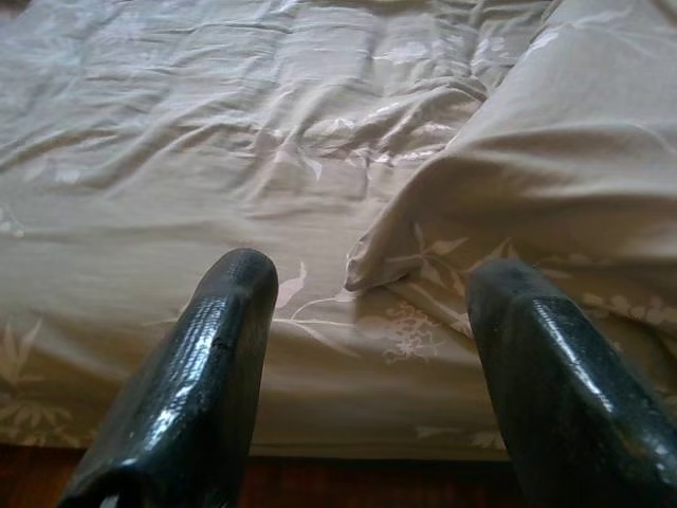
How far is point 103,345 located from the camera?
373mm

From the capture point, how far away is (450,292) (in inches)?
14.53

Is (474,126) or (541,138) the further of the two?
(474,126)

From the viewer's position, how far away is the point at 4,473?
68.8 centimetres

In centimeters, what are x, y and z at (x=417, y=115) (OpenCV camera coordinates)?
(9.1, -16.8, 51.0)

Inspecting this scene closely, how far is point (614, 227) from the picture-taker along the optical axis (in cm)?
30.2

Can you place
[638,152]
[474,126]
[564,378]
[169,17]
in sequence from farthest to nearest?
[169,17], [474,126], [638,152], [564,378]

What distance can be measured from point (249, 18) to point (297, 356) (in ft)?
1.77

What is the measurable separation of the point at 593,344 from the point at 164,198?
44.8 centimetres

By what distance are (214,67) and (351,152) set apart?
0.25 metres

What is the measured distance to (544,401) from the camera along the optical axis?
0.224 ft

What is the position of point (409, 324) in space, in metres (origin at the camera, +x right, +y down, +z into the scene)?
(0.059, 0.059, 0.366)

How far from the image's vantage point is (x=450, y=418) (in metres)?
0.39

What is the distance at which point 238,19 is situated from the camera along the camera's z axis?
0.64m

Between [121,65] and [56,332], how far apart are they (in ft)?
1.29

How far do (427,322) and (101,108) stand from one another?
47.4 centimetres

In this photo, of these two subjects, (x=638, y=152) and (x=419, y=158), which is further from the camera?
(x=419, y=158)

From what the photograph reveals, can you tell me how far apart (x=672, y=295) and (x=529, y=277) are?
0.29 meters

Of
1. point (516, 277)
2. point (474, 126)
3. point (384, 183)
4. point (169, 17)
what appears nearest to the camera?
point (516, 277)

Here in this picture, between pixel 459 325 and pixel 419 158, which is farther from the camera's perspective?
pixel 419 158

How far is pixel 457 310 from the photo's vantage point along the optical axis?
14.22 inches

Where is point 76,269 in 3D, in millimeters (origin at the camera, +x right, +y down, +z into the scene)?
(-250, 13, 399)

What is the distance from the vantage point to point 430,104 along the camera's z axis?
1.706ft
